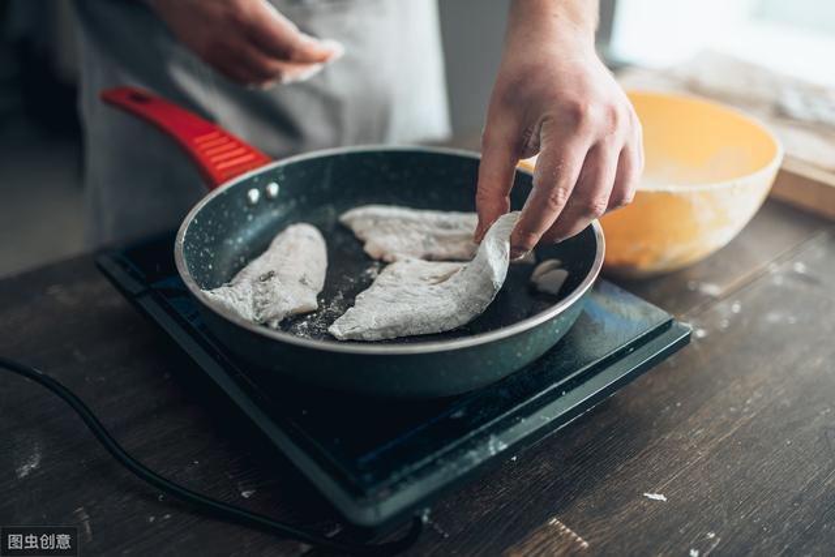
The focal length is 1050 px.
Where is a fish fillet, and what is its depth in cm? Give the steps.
Position in the image: (429, 292)
Opposite edges: (334, 335), (508, 256)
Size in pixels = √((508 - 334)² + (335 - 256)²) = 191 px
Real size ≈ 11.7 cm
Distance from the camera = focal length · real size / size in pixels = 1050 · 11.7 / 191 = 64.3 cm
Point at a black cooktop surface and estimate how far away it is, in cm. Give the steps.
Position in the image: (406, 433)
Opposite edges: (108, 277), (683, 345)
Size in pixels = √((683 - 108)² + (345 - 277)²) = 579 px
Real size ≈ 32.5 cm
Distance from the camera = focal length · real size / size in pixels = 1050 · 32.5 / 579 = 58.9 cm
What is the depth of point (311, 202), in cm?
79.3
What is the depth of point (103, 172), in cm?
98.5
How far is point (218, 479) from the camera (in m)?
0.60
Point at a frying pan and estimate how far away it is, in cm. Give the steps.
Position in the image: (349, 268)
Opposite edges: (102, 95), (556, 342)
Size in pixels = √((556 - 102)² + (342 - 95)²) = 517 px
Real size ≈ 35.0 cm
Distance from the camera = focal length · real size / size in pixels = 1050 · 35.0 / 517 = 71.1 cm
